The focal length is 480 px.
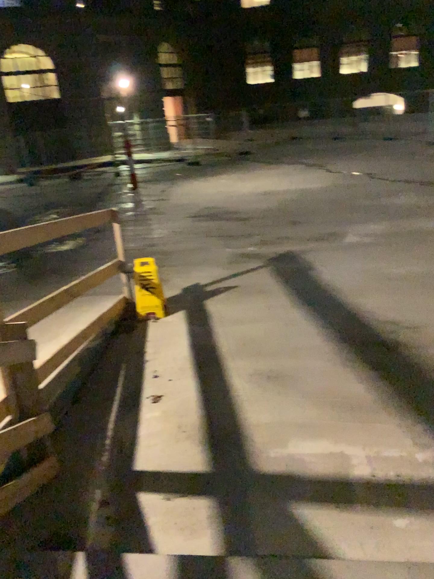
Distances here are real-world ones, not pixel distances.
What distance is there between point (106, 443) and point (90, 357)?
1.10 metres

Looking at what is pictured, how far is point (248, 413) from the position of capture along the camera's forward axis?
3428 mm

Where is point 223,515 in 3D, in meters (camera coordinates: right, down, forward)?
(0.04, 1.27, 2.61)

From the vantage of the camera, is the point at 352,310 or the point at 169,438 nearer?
the point at 169,438

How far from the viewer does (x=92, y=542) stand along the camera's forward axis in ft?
8.07

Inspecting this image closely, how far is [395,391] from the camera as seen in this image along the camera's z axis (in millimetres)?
3473

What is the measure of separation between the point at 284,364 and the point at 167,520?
1714 mm

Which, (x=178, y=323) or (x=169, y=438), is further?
(x=178, y=323)

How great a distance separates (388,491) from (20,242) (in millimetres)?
2817

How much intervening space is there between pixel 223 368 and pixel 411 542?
199 cm

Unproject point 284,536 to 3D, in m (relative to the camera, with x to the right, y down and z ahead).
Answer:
(0.35, 1.27, 2.41)

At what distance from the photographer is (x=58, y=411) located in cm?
361

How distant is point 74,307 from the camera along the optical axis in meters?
5.00

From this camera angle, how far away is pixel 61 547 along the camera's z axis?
2445 mm

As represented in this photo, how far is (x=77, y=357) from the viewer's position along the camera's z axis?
3980 millimetres

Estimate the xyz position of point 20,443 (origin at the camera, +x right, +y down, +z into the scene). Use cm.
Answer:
(-112, 91, 274)

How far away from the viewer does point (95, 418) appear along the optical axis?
3535 mm

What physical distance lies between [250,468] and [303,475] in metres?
0.32

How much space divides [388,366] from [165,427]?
1.80 m

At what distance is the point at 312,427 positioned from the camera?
10.5ft
